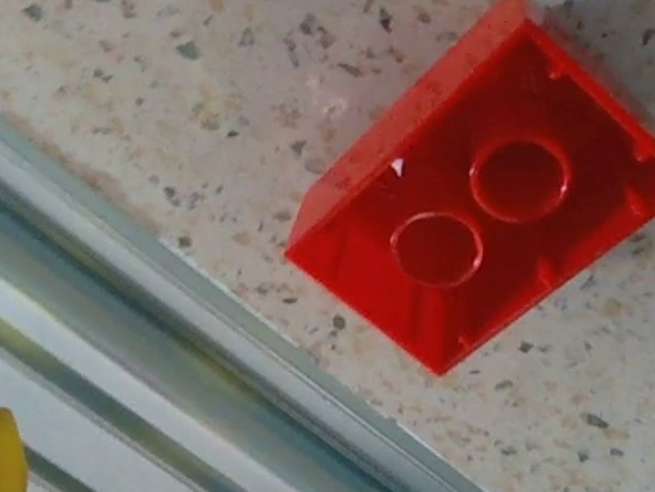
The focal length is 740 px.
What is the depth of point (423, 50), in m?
0.12
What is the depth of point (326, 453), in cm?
16.3
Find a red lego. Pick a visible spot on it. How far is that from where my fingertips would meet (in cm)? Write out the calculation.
Where the fingertips would meet: at (350, 443), depth ≈ 9.3 cm
Red lego: at (508, 171), depth ≈ 10.1 cm
Forward = object depth − fingertip depth = 10.1 − 9.3 = 0.8 cm
Right of the fingertips ≈ 2.2 cm
Down from the fingertips ≈ -3.4 cm
Straight-line distance = √(forward² + right² + down²) = √(0.8² + 2.2² + (-3.4)²) = 4.1 cm
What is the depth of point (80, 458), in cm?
17.3
